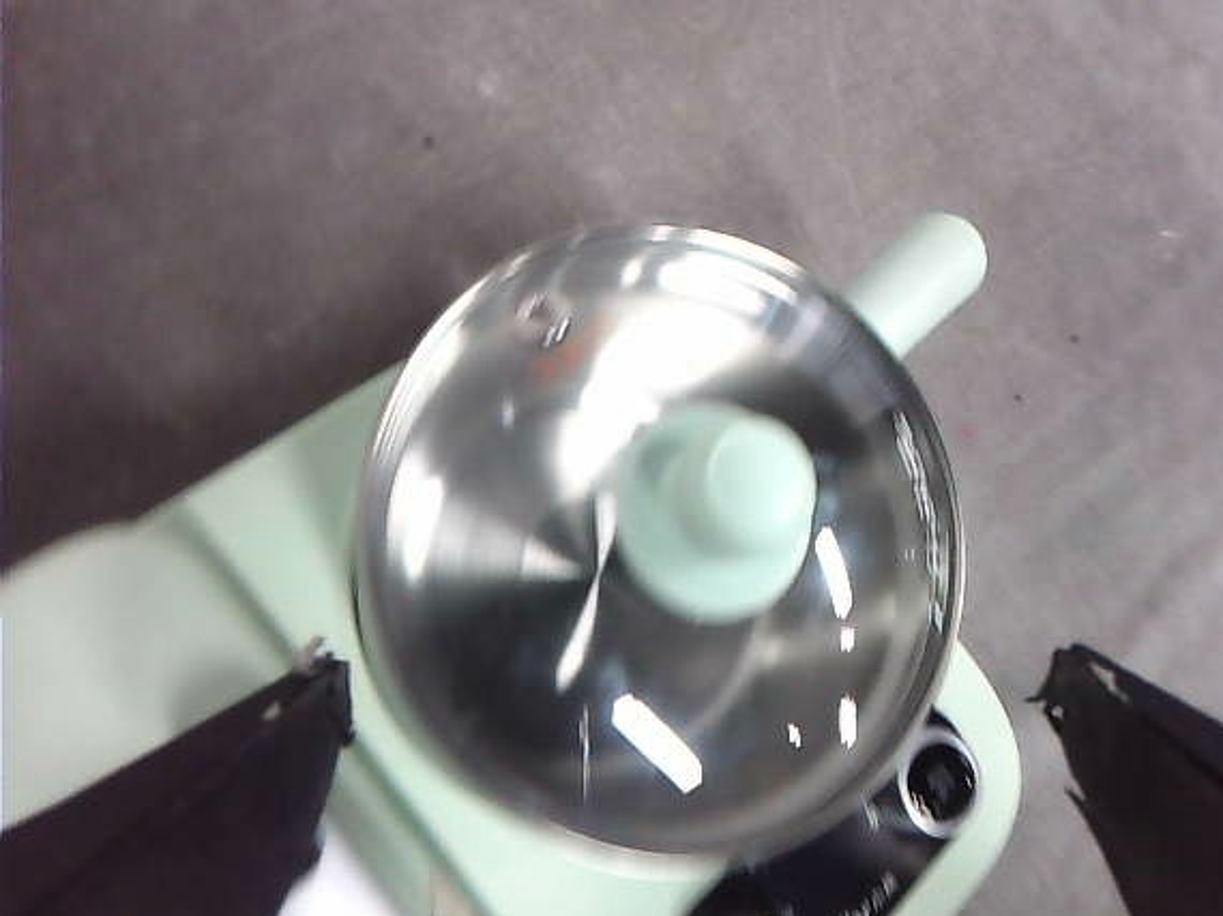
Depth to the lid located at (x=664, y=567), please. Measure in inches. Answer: It's roughly 8.6 inches from the lens.
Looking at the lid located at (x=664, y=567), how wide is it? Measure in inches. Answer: My estimate is 6.1 inches.
